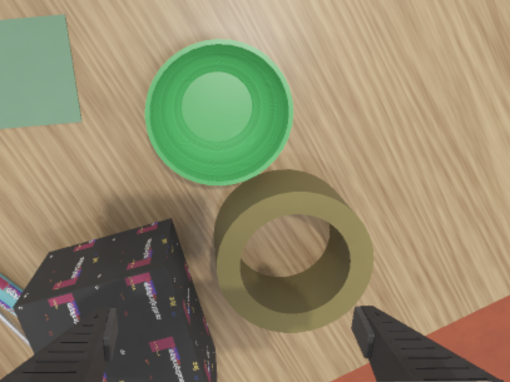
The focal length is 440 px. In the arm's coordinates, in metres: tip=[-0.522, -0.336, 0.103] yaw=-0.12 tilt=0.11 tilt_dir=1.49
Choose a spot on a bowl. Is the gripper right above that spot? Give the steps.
Bowl: at (218, 112)
Where the gripper would land: (214, 171)
Gap right in the picture ≈ 0.001 m
Gap up in the picture ≈ 0.047 m
Picture right, in the arm's axes = (cos(yaw), sin(yaw)) = (cos(-0.12), sin(-0.12)) = (0.993, -0.120)
Picture up, in the arm's axes = (-sin(yaw), cos(yaw)) = (0.120, 0.993)
Move = gap right · picture right + gap up · picture up = 0.001 · (0.993, -0.120) + 0.047 · (0.120, 0.993) = (0.007, 0.047) m
Goal = tip + move = (-0.522, -0.336) + (0.007, 0.047) = (-0.515, -0.289) m
Distance to move = √(0.007² + 0.047²) = 0.048 m
Lined up (within 0.02 m)? 0.048 ≥ 0.02, so no
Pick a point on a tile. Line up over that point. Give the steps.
Tile: at (20, 72)
Where the gripper would land: (214, 171)
Gap right in the picture ≈ -0.138 m
Gap up in the picture ≈ 0.075 m
Picture right, in the arm's axes = (cos(yaw), sin(yaw)) = (cos(-0.12), sin(-0.12)) = (0.993, -0.120)
Picture up, in the arm's axes = (-sin(yaw), cos(yaw)) = (0.120, 0.993)
Move = gap right · picture right + gap up · picture up = -0.138 · (0.993, -0.120) + 0.075 · (0.120, 0.993) = (-0.128, 0.091) m
Goal = tip + move = (-0.522, -0.336) + (-0.128, 0.091) = (-0.650, -0.245) m
Distance to move = √((-0.128)² + 0.091²) = 0.157 m
Lined up before the move (within 0.02 m)? 0.157 ≥ 0.02, so no
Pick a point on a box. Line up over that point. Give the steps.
Box: at (140, 297)
Where the gripper would land: (214, 171)
Gap right in the picture ≈ -0.049 m
Gap up in the picture ≈ -0.059 m
Picture right, in the arm's axes = (cos(yaw), sin(yaw)) = (cos(-0.12), sin(-0.12)) = (0.993, -0.120)
Picture up, in the arm's axes = (-sin(yaw), cos(yaw)) = (0.120, 0.993)
Move = gap right · picture right + gap up · picture up = -0.049 · (0.993, -0.120) + (-0.059) · (0.120, 0.993) = (-0.056, -0.053) m
Goal = tip + move = (-0.522, -0.336) + (-0.056, -0.053) = (-0.578, -0.389) m
Distance to move = √((-0.056)² + (-0.053)²) = 0.077 m
Lined up before the move (within 0.02 m)? 0.077 ≥ 0.02, so no
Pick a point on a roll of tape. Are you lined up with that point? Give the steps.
Roll of tape: at (308, 287)
Where the gripper would land: (214, 171)
Gap right in the picture ≈ 0.071 m
Gap up in the picture ≈ -0.086 m
Picture right, in the arm's axes = (cos(yaw), sin(yaw)) = (cos(-0.12), sin(-0.12)) = (0.993, -0.120)
Picture up, in the arm's axes = (-sin(yaw), cos(yaw)) = (0.120, 0.993)
Move = gap right · picture right + gap up · picture up = 0.071 · (0.993, -0.120) + (-0.086) · (0.120, 0.993) = (0.060, -0.094) m
Goal = tip + move = (-0.522, -0.336) + (0.060, -0.094) = (-0.462, -0.430) m
Distance to move = √(0.060² + (-0.094)²) = 0.112 m
Lined up (within 0.02 m)? 0.112 ≥ 0.02, so no
